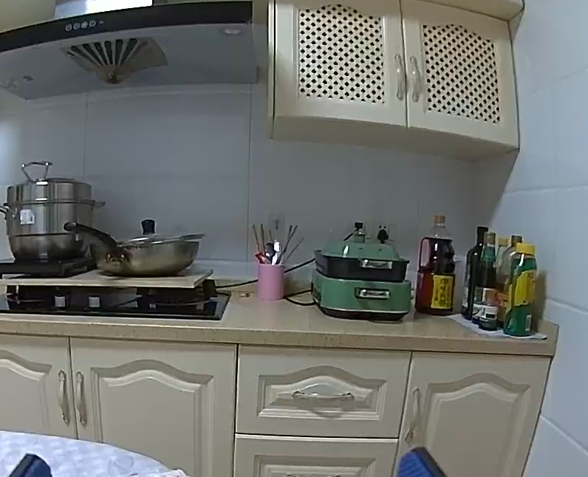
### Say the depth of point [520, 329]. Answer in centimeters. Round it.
approx. 108 centimeters

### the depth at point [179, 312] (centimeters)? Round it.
approx. 114 centimeters

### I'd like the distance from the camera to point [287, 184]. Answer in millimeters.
approx. 1567 millimeters

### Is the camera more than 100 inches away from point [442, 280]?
no

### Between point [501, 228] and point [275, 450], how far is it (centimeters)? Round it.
approx. 100 centimeters

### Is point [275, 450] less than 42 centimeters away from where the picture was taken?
no

